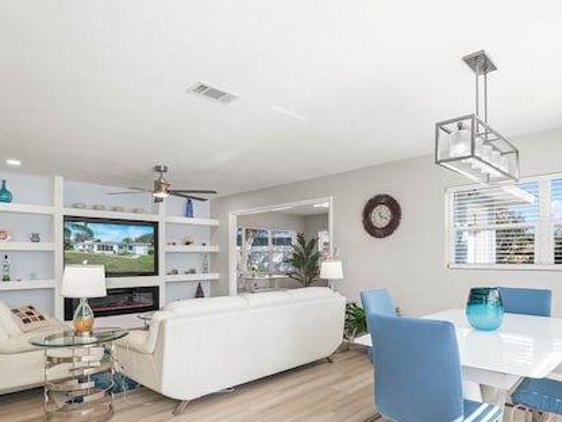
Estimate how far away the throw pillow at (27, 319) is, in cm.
414.5
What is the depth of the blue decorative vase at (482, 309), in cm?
247.1
